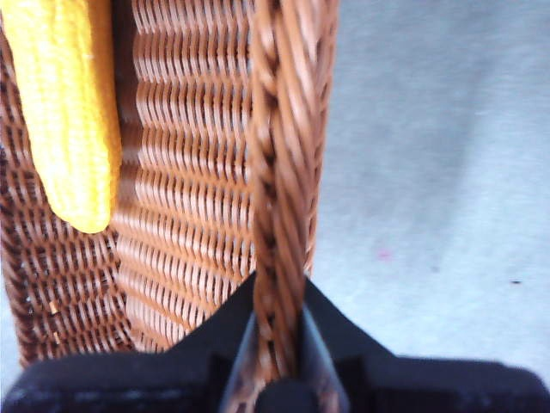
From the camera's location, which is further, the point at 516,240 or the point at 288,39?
the point at 516,240

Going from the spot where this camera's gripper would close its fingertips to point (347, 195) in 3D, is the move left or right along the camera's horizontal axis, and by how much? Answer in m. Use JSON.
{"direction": "right", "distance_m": 0.051}

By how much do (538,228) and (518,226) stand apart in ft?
0.041

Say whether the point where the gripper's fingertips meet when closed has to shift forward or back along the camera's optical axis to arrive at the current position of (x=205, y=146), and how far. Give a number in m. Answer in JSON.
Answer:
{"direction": "forward", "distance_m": 0.055}

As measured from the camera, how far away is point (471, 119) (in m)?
0.271

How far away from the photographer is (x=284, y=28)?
0.091 meters

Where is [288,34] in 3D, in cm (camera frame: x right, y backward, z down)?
(0.2, -9.1, -4.0)

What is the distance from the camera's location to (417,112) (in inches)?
10.99

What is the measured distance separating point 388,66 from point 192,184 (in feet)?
0.561

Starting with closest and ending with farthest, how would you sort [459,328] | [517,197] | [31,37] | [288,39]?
[288,39] → [31,37] → [517,197] → [459,328]

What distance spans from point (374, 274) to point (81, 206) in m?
0.212

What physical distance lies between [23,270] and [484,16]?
32.9cm

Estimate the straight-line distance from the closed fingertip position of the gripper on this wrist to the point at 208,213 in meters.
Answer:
0.075

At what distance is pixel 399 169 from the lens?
0.289 m

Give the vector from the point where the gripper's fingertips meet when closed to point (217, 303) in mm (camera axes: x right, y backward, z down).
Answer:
(-33, -64, 24)

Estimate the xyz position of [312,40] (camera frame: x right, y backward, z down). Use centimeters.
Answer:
(0.7, -9.0, -3.8)

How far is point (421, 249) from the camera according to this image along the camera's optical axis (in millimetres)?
295

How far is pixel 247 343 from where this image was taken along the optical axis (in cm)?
8.7

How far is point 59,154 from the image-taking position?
0.203m

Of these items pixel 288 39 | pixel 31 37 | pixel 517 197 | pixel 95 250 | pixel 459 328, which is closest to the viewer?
pixel 288 39

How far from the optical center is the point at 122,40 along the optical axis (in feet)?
0.690

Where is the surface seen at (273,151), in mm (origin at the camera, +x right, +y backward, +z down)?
(-2, -98, -13)

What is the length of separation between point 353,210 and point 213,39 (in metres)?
0.173

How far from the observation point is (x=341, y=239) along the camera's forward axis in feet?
1.014

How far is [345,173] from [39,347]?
0.231 m

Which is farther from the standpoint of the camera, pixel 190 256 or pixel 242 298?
pixel 190 256

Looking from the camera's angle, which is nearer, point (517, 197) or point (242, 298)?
point (242, 298)
